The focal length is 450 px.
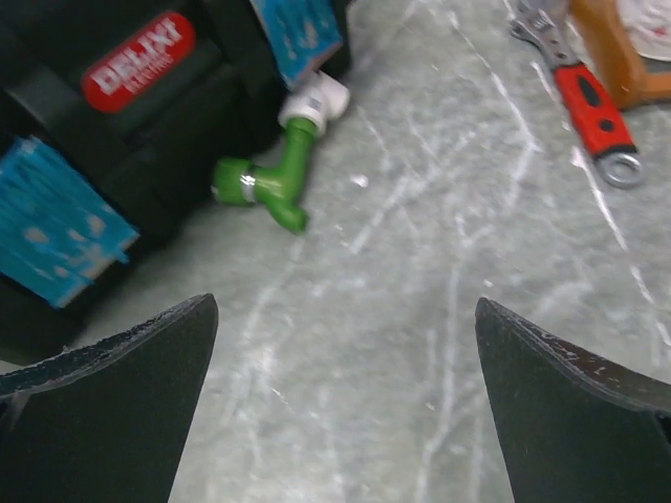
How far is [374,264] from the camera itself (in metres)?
0.34

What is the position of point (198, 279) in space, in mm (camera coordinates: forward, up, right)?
(360, -22, -106)

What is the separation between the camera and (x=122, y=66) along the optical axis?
26.9 cm

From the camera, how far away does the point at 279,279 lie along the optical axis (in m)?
0.35

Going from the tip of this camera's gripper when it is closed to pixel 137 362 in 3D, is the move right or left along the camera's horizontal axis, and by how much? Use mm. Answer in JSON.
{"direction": "left", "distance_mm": 46}

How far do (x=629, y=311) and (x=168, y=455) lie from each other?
0.959ft

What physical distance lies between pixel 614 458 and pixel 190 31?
31.2cm

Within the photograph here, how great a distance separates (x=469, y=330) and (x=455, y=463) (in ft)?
0.28

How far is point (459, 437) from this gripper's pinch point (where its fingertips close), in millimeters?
168

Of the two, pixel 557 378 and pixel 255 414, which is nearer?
pixel 557 378

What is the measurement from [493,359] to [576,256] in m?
0.23

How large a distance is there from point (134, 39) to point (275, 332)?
0.20 meters

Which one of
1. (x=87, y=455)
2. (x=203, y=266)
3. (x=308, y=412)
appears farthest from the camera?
(x=203, y=266)

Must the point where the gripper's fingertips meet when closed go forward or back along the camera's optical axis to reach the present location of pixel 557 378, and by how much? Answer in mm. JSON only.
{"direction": "back", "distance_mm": 63}

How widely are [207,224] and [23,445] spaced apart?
0.33 metres

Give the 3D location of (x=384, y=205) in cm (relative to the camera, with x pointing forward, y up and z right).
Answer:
(36.5, 3.7, 4.0)

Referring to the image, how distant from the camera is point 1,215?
0.24 m

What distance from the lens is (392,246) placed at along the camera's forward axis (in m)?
0.34

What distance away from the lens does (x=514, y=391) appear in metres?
0.11

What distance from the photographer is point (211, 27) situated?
295 millimetres

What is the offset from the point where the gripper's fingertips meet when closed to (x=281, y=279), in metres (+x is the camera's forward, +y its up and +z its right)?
(0.198, -0.003, -0.043)

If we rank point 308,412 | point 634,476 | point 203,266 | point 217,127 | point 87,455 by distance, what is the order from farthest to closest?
1. point 203,266
2. point 217,127
3. point 308,412
4. point 87,455
5. point 634,476

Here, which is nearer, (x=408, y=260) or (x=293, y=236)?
(x=408, y=260)

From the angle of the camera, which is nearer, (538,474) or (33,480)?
(33,480)

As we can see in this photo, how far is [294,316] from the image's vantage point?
32.9 centimetres

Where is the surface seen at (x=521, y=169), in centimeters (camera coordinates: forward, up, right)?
(35.9, 6.7, 15.2)

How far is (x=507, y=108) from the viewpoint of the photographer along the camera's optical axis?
395 millimetres
